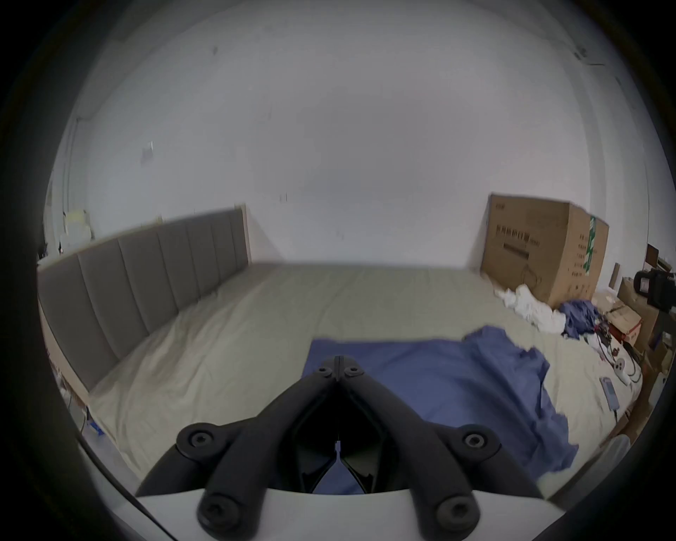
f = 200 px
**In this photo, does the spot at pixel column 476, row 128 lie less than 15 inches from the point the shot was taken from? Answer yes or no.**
no

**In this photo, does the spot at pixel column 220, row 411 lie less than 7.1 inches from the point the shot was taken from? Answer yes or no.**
no

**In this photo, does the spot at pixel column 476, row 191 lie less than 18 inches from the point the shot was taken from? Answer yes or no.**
no

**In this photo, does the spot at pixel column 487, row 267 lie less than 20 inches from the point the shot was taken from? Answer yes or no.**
no

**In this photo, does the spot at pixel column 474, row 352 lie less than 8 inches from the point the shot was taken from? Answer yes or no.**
no

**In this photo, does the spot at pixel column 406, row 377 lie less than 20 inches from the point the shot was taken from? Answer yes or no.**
yes

